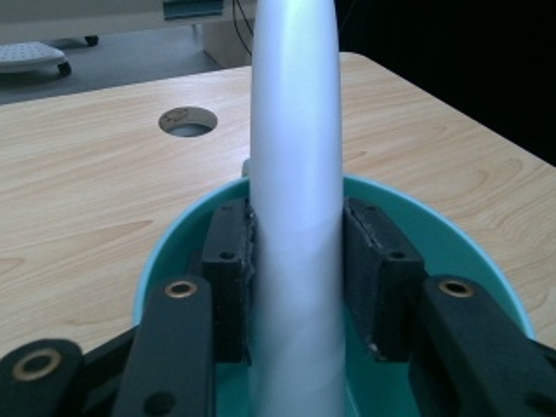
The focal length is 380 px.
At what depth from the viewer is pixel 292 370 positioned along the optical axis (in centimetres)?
8.9

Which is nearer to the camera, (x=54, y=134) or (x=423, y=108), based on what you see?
(x=54, y=134)

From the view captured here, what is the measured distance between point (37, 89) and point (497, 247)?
1799 mm

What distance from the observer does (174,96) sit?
13.72 inches

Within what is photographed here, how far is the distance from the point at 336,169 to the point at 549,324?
0.606 feet

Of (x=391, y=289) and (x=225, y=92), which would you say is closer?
(x=391, y=289)

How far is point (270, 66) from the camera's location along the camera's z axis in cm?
9.3

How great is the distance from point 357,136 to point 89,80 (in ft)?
5.457

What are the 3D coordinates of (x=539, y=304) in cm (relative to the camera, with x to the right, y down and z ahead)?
(14.3, 5.3, 21.5)

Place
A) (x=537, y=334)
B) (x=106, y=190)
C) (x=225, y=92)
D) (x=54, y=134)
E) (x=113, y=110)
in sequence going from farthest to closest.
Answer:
(x=225, y=92) → (x=113, y=110) → (x=54, y=134) → (x=106, y=190) → (x=537, y=334)

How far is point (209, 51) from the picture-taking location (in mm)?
1958

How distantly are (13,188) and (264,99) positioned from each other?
22.4cm

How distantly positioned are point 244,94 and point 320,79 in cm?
28.4

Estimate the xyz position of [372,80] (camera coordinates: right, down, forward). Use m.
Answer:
(0.101, -0.137, 0.410)

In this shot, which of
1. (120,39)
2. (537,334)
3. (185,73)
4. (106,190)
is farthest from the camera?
(120,39)

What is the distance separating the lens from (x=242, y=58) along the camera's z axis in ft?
5.601

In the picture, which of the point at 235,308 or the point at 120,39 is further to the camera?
the point at 120,39

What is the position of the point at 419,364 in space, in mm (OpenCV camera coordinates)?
(27, 30, 74)

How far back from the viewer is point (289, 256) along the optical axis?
0.090 m

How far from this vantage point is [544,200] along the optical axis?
0.285 meters

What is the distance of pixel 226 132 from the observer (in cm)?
31.1

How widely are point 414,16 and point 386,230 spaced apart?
1272 millimetres

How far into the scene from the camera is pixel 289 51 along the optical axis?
9.2 centimetres
